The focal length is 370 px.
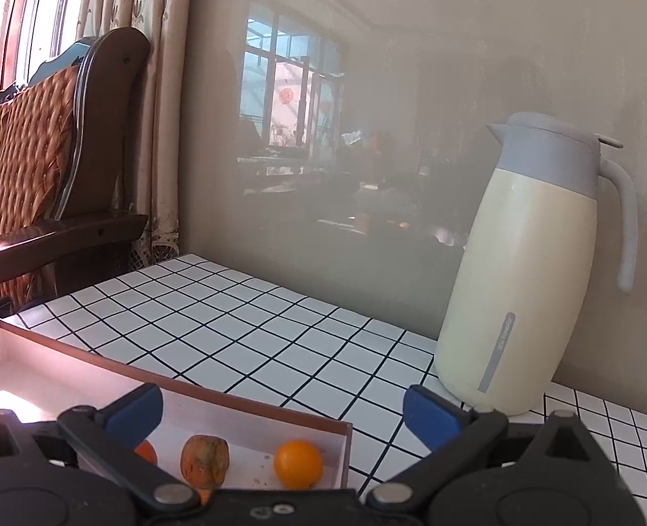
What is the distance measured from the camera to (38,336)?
246 mm

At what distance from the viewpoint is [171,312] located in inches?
16.48

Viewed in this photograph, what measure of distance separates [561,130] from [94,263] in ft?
2.13

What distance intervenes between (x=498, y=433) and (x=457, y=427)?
19 mm

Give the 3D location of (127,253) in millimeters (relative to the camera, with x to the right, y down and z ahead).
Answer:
(-350, -23, 605)

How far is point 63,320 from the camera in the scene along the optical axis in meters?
0.35

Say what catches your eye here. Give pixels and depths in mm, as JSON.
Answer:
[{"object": "black-gridded white table", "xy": [243, 330], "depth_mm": 404}, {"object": "brownish fruit", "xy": [204, 460], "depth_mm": 196}, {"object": "grey lid", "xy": [547, 150], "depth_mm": 258}]

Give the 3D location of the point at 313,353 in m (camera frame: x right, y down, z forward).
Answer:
(-0.010, 0.094, 0.383)

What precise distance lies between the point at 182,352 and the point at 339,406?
165mm

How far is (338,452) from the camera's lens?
22.4cm

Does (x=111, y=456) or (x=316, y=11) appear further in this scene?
(x=316, y=11)

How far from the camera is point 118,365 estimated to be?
24.0 centimetres

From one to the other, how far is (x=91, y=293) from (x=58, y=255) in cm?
9.5

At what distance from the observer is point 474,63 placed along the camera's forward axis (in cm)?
37.9

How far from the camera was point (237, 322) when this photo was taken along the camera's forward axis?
1.384ft

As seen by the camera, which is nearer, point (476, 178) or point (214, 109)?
point (476, 178)

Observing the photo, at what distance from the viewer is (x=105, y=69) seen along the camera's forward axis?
0.47m

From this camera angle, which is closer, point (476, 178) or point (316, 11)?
point (476, 178)
